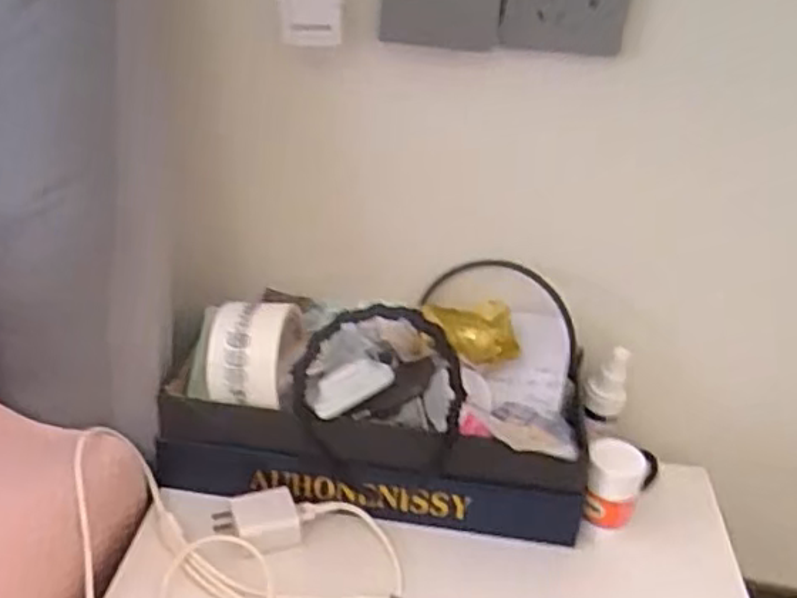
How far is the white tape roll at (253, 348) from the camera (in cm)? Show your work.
Opposite edges: (255, 301), (255, 407)
Physical size ≈ 8.8 cm
Size in pixels = 407 - 301 = 106 px
Focal length ≈ 800 px
Distance = focal length * physical size / size in pixels = 800 * 8.8 / 106 = 66.4 cm
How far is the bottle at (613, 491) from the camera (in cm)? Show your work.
Opposite edges: (617, 438), (610, 535)
Physical size ≈ 7.8 cm
Size in pixels = sqrt((617 - 610)^2 + (535 - 438)^2) = 97 px
Distance = focal length * physical size / size in pixels = 800 * 7.8 / 97 = 64.3 cm
